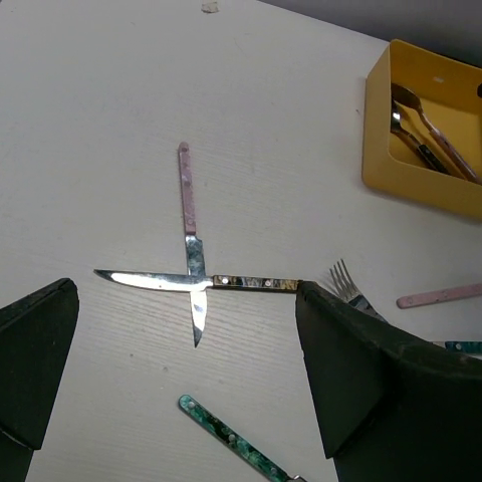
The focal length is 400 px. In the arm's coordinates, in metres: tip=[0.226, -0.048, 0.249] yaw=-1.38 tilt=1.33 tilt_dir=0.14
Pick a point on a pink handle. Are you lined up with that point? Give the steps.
Pink handle: at (183, 150)
Spot straight below the gripper: (142, 371)
Gap right in the picture ≈ 0.030 m
Gap up in the picture ≈ 0.251 m
Picture right, in the arm's axes = (cos(yaw), sin(yaw)) = (cos(-1.38), sin(-1.38)) = (0.190, -0.982)
Picture up, in the arm's axes = (-sin(yaw), cos(yaw)) = (0.982, 0.190)
Move = gap right × picture right + gap up × picture up = 0.030 × (0.190, -0.982) + 0.251 × (0.982, 0.190) = (0.252, 0.018) m
New position = tip + move = (0.226, -0.048) + (0.252, 0.018) = (0.478, -0.030) m
Distance to move = √(0.252² + 0.018²) = 0.253 m
Lined up (within 0.02 m)? 0.253 ≥ 0.02, so no
